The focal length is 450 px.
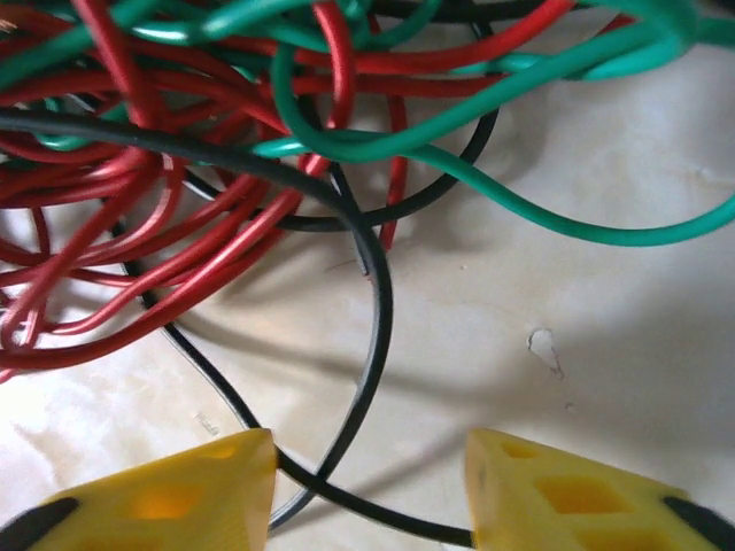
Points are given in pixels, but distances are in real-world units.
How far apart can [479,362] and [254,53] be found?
0.077 m

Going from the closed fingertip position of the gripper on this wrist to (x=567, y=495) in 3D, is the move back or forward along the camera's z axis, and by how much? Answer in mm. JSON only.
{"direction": "back", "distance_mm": 20}

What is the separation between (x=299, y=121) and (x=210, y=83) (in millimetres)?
20

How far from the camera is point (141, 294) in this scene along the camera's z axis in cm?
11.2

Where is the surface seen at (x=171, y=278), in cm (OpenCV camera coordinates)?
(-4.6, 0.0, 10.5)

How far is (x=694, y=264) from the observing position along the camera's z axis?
9.0 centimetres

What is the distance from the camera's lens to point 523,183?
93 millimetres

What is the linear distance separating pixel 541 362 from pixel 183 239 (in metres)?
0.087

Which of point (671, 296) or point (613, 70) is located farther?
point (671, 296)

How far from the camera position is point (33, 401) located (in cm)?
12.5

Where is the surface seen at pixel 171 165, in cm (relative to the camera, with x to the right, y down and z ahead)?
(-3.8, -2.2, 8.7)

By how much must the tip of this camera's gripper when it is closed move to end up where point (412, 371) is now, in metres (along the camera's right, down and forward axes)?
(0.010, -0.014, 0.011)

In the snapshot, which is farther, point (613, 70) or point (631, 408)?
point (631, 408)

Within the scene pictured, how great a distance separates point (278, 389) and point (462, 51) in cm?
8.3

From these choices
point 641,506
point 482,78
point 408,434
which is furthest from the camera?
point 408,434

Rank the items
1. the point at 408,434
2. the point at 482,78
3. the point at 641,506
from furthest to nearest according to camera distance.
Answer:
the point at 408,434 → the point at 482,78 → the point at 641,506

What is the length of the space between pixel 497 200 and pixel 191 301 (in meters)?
0.068

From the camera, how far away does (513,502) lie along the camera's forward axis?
6.4cm

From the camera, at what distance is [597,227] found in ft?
0.283

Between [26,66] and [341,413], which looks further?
[341,413]

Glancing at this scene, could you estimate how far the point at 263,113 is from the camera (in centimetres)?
8.2

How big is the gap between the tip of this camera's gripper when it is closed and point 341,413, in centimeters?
1.7

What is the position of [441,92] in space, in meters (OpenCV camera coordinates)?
(0.014, -0.035, 0.085)

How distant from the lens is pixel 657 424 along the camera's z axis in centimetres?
9.6

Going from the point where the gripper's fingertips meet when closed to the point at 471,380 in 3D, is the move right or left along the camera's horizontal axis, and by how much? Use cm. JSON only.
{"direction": "right", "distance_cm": 2.3}

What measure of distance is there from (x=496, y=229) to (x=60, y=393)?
0.123m

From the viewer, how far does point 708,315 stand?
0.091 meters
